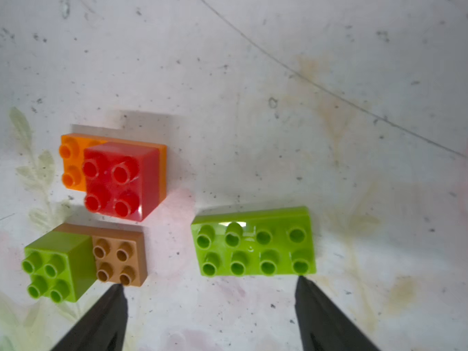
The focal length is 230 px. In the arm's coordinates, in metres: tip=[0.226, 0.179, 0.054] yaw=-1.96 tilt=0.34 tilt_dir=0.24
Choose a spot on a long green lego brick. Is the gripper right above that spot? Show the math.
Long green lego brick: at (257, 243)
Where the gripper would land: (223, 250)
Offset right in the image ~ 0.019 m
Offset up in the image ~ 0.008 m
Image right, in the arm's axes = (cos(yaw), sin(yaw)) = (cos(-1.96), sin(-1.96)) = (-0.379, -0.925)
Image up, in the arm's axes = (-sin(yaw), cos(yaw)) = (0.925, -0.379)
Move = offset right * image right + offset up * image up = 0.019 * (-0.379, -0.925) + 0.008 * (0.925, -0.379) = (0.000, -0.021) m
Goal = tip + move = (0.226, 0.179) + (0.000, -0.021) = (0.226, 0.158) m
Length of the move = sqrt(0.000**2 + (-0.021)**2) = 0.021 m
Lined up (within 0.02 m)? 0.021 >= 0.02, so no
